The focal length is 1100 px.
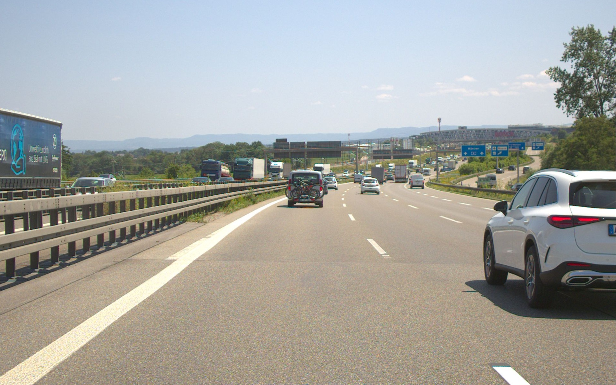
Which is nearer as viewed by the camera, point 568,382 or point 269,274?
point 568,382

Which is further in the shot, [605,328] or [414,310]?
[414,310]

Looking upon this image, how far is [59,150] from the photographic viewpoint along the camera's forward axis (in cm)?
5098

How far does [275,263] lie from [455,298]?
18.1 ft

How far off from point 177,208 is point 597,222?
19.8 m

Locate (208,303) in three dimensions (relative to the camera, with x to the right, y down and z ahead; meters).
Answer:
(-1.15, 1.35, 12.94)

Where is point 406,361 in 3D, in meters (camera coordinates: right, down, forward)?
(0.83, 1.42, 9.11)

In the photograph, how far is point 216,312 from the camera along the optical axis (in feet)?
39.9

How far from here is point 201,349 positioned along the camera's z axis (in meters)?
9.69

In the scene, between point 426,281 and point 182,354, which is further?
point 426,281

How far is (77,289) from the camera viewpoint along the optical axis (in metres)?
14.4

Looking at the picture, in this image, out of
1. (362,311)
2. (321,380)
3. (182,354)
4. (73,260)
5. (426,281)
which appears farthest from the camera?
(73,260)

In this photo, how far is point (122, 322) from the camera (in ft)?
37.2

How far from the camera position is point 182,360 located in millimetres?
8994

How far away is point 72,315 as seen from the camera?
11738 mm

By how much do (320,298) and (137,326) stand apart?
3.11m

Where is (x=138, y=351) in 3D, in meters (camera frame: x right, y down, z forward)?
(-1.44, 1.39, 9.48)

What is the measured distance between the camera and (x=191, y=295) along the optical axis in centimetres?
1382

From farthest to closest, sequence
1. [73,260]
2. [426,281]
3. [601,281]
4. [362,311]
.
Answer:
[73,260] → [426,281] → [362,311] → [601,281]

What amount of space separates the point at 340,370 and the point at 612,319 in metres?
4.78

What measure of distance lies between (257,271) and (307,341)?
284 inches

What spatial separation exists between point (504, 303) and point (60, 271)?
7.09 meters

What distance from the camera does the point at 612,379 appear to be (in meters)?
8.42
